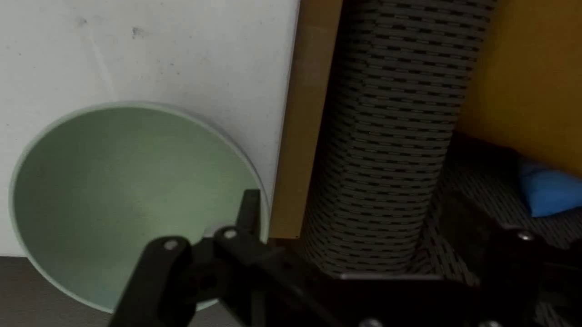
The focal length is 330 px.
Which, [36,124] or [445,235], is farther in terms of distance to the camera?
[36,124]

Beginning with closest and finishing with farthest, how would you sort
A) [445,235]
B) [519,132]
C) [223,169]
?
[445,235] < [223,169] < [519,132]

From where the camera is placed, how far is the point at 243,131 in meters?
0.256

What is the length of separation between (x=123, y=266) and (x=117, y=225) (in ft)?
0.107

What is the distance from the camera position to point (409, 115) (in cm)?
32.2

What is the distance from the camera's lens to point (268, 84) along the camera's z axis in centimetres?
24.4

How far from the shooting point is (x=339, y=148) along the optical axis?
0.352 meters

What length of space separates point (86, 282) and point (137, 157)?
3.69 inches

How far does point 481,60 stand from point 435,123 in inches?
4.26

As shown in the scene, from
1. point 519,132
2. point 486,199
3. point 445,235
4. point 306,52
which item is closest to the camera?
point 445,235

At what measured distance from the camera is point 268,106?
0.250 meters

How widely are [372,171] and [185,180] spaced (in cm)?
18.3

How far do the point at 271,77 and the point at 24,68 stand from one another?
0.168m

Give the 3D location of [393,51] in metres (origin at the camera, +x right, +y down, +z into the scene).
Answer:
(0.092, -0.103, 0.302)

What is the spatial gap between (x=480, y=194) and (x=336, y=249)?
0.709 feet

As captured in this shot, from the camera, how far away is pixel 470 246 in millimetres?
136

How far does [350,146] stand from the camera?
1.106ft

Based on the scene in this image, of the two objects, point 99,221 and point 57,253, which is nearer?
point 57,253

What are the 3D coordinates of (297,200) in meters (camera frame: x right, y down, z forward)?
(0.006, 0.035, 0.323)

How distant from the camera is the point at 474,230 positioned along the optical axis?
13.3cm

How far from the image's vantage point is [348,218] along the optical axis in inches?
14.18

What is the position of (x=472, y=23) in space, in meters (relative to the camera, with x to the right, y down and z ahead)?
(0.163, -0.127, 0.301)
